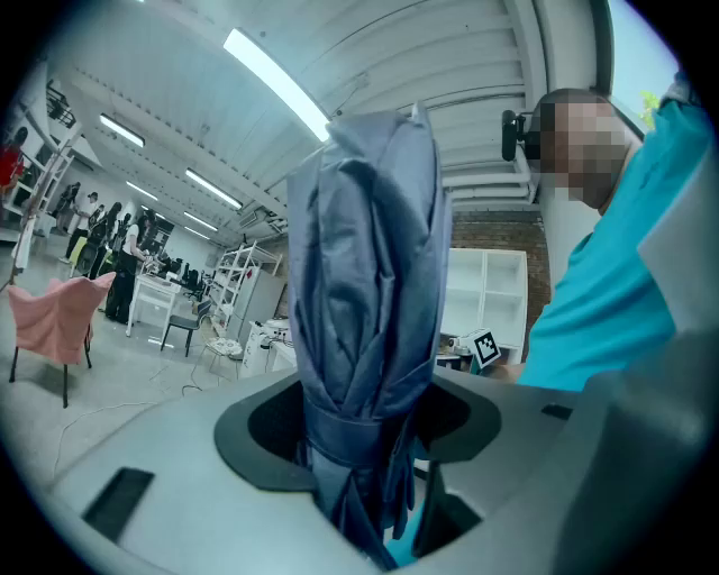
Comparing how far the surface at (x=472, y=343) and the surface at (x=216, y=199) are from the camera, the nearer is the surface at (x=472, y=343).
From where the picture was taken, the surface at (x=511, y=340) is about 0.96 m away.
Of the surface at (x=238, y=207) and the surface at (x=238, y=371), the more remote from the camera is the surface at (x=238, y=207).
Of the surface at (x=202, y=282) and the surface at (x=471, y=192), the one farther from the camera is the surface at (x=202, y=282).
Going straight from the surface at (x=238, y=207) to the surface at (x=471, y=192) covers 3.61 m.
The surface at (x=202, y=282) and the surface at (x=216, y=199) sit about 2.85 m from each other.
